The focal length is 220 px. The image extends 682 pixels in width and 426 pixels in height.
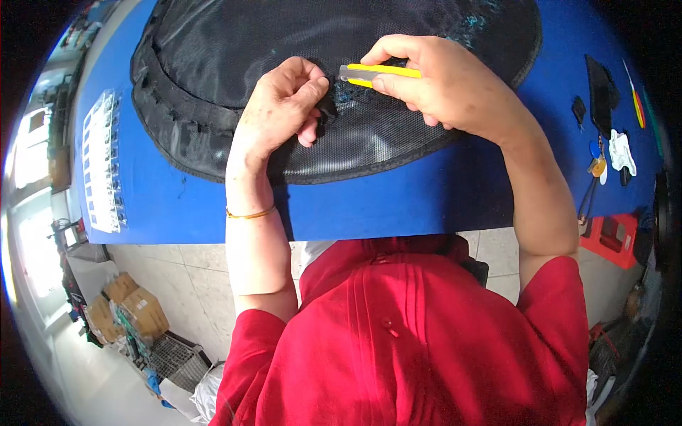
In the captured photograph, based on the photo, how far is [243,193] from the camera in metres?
0.22

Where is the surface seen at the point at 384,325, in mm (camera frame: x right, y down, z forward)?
(42, 94, 178)

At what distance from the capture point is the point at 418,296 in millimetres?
191

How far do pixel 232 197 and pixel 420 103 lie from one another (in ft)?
0.70

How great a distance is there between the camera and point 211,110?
10.16 inches

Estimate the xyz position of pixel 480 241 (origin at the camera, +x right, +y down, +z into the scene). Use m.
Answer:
(0.721, 0.100, 0.926)

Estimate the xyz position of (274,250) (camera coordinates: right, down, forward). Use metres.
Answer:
(-0.084, 0.038, 0.275)

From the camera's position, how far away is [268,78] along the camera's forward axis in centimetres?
17.2

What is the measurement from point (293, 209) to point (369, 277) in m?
0.14

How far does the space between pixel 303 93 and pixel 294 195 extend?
0.14 metres

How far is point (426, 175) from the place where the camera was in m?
0.24

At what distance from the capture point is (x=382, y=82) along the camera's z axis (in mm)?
170

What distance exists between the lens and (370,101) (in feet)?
0.73

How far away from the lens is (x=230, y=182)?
21.4 centimetres

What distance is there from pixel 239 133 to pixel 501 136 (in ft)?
0.76

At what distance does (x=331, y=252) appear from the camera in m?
0.42

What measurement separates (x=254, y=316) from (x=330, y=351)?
0.14 meters

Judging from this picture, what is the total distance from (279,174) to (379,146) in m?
0.13
